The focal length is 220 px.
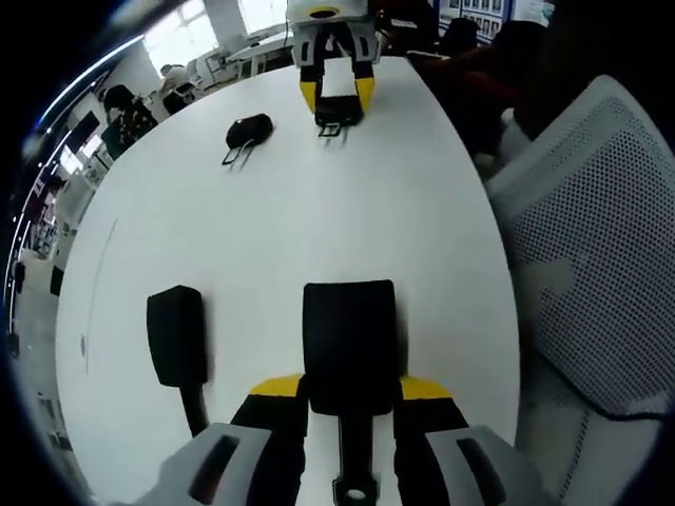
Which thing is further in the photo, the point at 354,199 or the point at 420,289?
the point at 354,199

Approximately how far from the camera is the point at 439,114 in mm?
219

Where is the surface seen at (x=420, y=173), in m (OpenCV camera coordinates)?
(0.062, -0.085, 0.179)

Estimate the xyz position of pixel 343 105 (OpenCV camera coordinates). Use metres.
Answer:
(-0.008, -0.182, 0.202)

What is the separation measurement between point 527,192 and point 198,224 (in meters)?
0.304

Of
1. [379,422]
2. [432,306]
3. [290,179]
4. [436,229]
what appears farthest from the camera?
[290,179]

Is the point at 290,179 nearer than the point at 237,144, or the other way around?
the point at 290,179

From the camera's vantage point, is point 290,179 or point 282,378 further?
point 290,179

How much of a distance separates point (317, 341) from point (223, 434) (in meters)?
0.063

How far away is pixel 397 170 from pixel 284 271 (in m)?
0.129

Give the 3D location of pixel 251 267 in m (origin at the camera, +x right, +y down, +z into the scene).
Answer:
(-0.075, -0.001, 0.159)

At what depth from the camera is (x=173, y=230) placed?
18.8 centimetres

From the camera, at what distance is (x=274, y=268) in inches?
6.19

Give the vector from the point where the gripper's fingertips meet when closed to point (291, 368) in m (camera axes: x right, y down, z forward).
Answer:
(-0.041, 0.005, 0.015)

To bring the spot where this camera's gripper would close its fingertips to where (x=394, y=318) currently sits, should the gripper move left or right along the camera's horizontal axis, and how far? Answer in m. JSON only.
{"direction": "right", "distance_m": 0.018}

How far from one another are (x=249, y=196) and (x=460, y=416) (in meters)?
0.222

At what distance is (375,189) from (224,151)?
21.2cm

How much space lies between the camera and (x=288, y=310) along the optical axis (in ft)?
0.475

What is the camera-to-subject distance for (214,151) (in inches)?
9.23

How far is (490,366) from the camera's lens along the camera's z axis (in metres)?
0.117

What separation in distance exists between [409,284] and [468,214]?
3.15 inches

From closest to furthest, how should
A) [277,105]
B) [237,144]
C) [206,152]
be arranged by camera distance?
[237,144] < [206,152] < [277,105]

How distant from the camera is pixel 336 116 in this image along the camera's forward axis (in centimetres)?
20.4

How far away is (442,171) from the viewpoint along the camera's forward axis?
179mm

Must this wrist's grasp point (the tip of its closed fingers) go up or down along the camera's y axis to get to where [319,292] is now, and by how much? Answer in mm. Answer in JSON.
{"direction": "up", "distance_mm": 47}

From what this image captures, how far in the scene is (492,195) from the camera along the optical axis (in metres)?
0.172

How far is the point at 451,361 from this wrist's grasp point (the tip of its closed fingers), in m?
0.061
